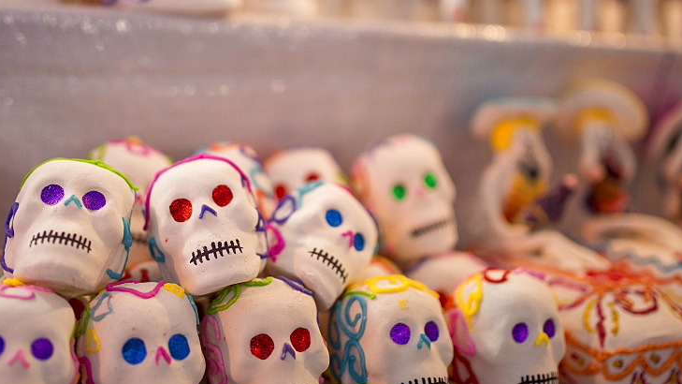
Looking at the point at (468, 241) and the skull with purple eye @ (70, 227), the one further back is the point at (468, 241).
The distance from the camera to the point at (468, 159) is 21.1 inches.
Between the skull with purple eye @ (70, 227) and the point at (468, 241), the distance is 9.9 inches.
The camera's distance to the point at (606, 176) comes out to 21.3 inches.
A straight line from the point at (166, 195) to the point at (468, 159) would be 8.9 inches long.
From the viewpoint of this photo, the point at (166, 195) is 14.2 inches away.
